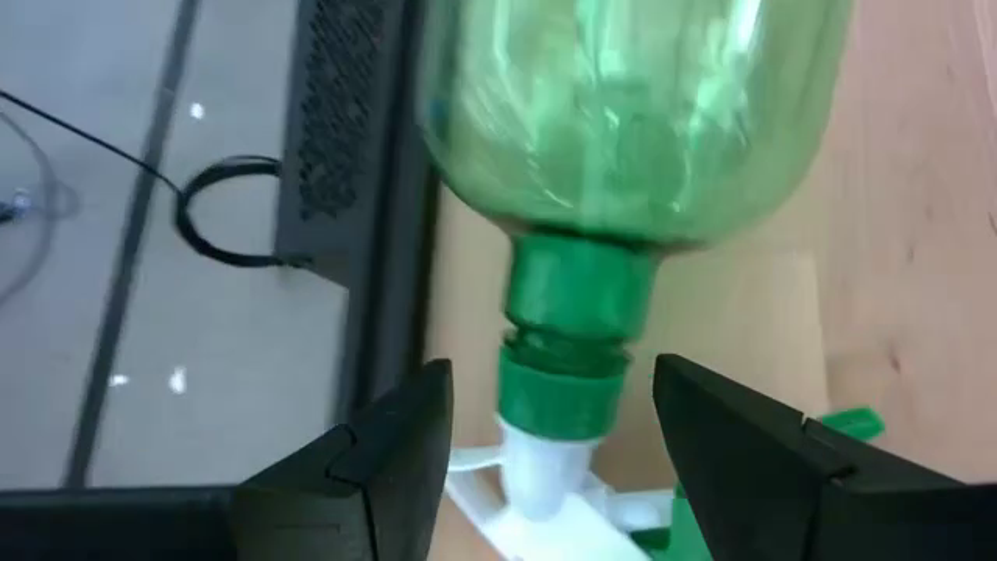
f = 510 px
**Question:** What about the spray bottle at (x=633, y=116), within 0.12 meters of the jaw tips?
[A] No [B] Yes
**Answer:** B

